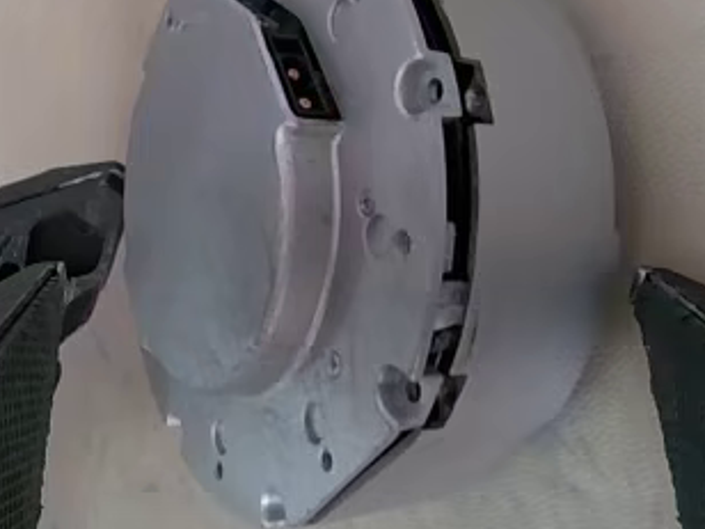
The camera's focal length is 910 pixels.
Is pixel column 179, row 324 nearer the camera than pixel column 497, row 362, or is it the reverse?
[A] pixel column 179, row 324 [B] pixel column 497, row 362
[B] pixel column 497, row 362

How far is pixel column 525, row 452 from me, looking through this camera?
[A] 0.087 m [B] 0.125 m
[B] 0.125 m

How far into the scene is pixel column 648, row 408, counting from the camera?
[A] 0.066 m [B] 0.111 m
[B] 0.111 m

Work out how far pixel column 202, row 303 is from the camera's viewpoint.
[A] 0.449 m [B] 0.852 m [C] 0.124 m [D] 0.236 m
[C] 0.124 m

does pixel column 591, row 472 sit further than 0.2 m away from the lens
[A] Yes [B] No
[B] No

